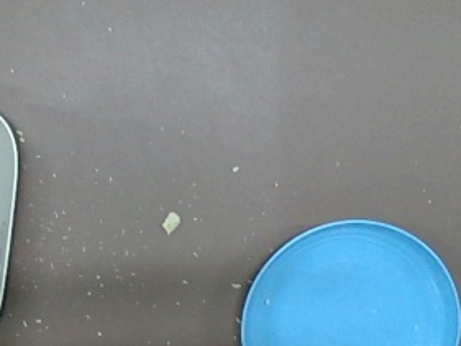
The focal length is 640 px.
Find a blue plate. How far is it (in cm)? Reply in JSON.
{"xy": [350, 333], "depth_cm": 58.7}
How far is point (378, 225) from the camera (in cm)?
55.9
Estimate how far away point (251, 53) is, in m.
0.557
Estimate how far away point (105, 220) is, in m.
0.580
